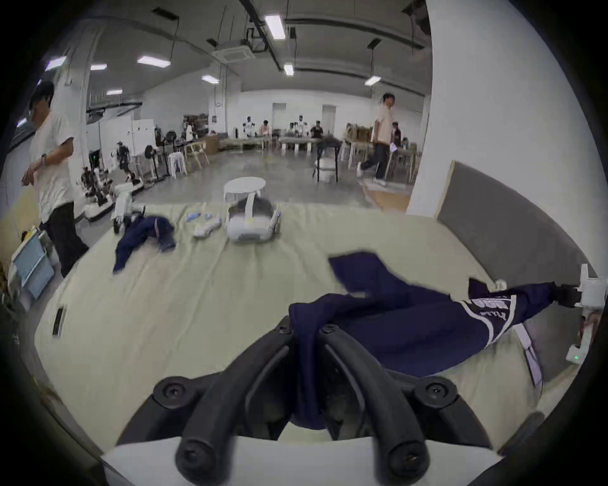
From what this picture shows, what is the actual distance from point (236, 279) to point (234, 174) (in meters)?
3.310

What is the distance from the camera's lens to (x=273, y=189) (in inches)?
100.94

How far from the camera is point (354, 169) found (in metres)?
3.917

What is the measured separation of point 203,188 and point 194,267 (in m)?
2.642

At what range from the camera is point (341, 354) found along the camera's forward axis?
71 mm

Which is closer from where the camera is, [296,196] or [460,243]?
[460,243]

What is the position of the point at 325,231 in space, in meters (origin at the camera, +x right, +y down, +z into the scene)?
(0.084, -0.047, 0.701)

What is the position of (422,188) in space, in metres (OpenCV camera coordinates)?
(0.880, -0.411, 1.116)

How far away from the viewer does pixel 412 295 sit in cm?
42.6

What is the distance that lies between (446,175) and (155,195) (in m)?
3.820

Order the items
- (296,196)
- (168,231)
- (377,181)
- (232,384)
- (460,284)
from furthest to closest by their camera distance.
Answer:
(377,181)
(296,196)
(168,231)
(460,284)
(232,384)

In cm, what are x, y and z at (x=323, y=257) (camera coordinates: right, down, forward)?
(6.3, 4.2, 57.4)

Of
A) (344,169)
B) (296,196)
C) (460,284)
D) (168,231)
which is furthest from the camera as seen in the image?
(344,169)

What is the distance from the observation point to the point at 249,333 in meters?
0.348

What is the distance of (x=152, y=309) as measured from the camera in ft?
1.134

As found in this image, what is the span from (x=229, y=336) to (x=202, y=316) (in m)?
0.092

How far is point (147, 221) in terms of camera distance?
0.552 meters

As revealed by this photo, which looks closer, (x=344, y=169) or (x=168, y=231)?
(x=168, y=231)

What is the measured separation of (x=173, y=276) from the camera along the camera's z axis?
449 mm

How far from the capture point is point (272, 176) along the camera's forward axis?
3103 mm

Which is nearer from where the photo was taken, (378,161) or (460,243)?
(460,243)

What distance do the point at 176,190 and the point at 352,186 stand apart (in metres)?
3.052

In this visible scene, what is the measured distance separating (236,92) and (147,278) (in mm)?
7666
